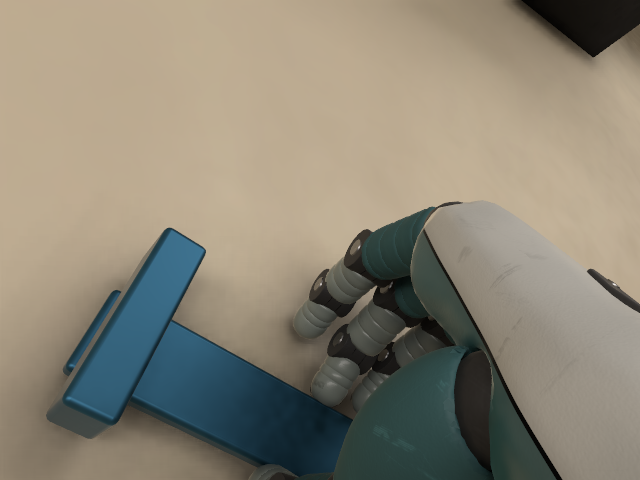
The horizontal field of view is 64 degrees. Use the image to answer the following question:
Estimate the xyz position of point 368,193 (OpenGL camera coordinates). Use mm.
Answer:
(26, 25, -278)

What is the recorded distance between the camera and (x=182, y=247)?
161 millimetres

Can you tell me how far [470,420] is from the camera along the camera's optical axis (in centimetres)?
9.1

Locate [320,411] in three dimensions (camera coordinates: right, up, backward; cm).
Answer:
(0.0, -6.4, -19.2)

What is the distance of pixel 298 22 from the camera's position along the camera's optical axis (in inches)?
12.24

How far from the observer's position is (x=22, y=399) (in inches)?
5.81

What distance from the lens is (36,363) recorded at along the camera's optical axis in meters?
0.154

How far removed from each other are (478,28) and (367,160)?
264mm

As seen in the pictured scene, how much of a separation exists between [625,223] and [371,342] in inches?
15.10

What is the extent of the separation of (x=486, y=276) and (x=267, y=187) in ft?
0.485

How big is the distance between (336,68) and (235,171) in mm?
120

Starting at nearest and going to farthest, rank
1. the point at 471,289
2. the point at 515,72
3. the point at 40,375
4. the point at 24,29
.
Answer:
the point at 471,289 → the point at 40,375 → the point at 24,29 → the point at 515,72

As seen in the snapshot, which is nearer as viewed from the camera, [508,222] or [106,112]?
[508,222]

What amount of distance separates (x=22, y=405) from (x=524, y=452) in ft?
0.446

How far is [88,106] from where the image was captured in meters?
0.202

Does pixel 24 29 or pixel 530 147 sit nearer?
pixel 24 29

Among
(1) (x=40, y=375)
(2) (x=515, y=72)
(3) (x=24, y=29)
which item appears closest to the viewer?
(1) (x=40, y=375)

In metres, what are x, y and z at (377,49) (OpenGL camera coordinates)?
(0.039, 0.129, -0.351)

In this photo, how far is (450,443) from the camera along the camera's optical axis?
9.2cm

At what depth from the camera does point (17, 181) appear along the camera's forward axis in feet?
0.571

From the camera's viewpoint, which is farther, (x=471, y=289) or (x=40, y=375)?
(x=40, y=375)

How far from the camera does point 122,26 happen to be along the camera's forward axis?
0.230 meters

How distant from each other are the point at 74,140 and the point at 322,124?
0.430ft
